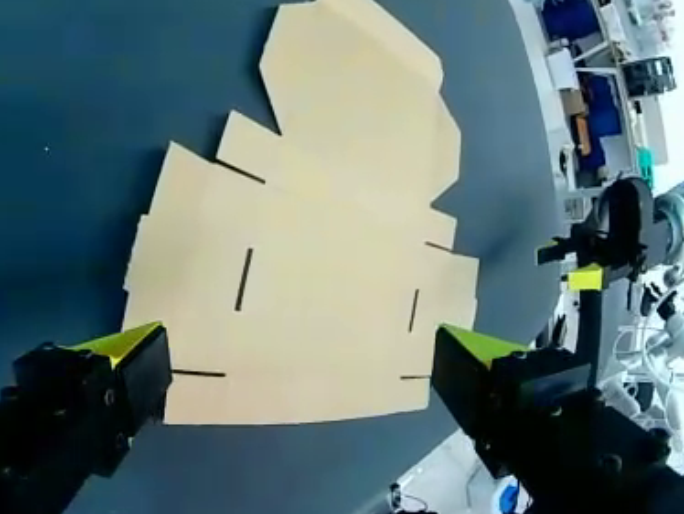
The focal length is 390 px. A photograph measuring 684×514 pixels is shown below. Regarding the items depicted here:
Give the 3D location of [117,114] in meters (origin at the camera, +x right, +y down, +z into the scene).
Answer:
(-0.135, -0.083, 0.193)

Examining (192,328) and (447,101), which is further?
(447,101)

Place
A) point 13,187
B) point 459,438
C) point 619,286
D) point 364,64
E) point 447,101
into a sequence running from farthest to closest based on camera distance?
point 459,438 → point 619,286 → point 447,101 → point 364,64 → point 13,187

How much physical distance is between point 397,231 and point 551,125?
3.429 meters

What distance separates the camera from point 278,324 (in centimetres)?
27.8

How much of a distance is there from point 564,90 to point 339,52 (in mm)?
4109

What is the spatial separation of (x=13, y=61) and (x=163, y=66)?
10.3 cm

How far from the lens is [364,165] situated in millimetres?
329

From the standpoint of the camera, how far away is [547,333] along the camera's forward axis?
2017 mm

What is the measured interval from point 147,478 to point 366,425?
20.5cm

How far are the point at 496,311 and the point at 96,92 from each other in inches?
20.84

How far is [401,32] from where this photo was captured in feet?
1.209

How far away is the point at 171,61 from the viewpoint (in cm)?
21.2

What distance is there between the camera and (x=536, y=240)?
62.8cm

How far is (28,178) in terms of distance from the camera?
0.160 m

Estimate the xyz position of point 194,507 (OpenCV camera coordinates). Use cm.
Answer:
(-10.3, 19.9, 23.6)

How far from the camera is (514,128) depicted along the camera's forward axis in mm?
569

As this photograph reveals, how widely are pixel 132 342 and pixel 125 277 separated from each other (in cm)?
13.8

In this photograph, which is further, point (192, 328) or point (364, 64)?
point (364, 64)

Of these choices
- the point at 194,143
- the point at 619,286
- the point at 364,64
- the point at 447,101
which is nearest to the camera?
the point at 194,143

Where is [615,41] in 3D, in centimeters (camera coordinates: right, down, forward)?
(299.4, -206.1, 284.2)

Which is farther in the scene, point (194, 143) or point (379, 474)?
point (379, 474)

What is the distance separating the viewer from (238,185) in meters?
0.250
